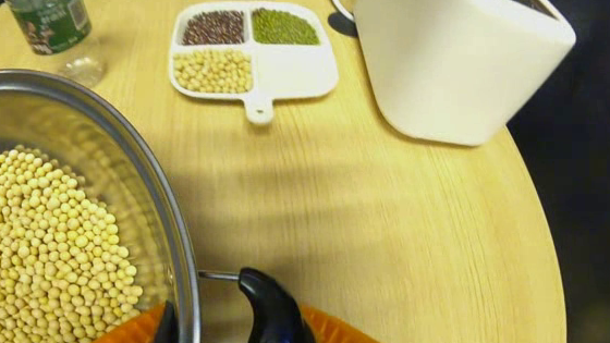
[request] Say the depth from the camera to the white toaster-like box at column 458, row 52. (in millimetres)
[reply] The white toaster-like box at column 458, row 52 has a depth from the camera of 216mm.
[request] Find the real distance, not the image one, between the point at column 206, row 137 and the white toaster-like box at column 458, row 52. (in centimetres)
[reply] Straight-line distance, the point at column 206, row 137 to the white toaster-like box at column 458, row 52: 21.1cm.
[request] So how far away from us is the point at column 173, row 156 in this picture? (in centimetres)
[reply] The camera sees the point at column 173, row 156 at a depth of 26.8cm.
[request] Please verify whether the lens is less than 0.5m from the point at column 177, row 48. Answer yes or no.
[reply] yes
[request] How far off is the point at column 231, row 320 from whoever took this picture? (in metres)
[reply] The point at column 231, row 320 lies at roughly 0.206m from the camera.
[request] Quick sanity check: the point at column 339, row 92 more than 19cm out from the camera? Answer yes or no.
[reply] yes
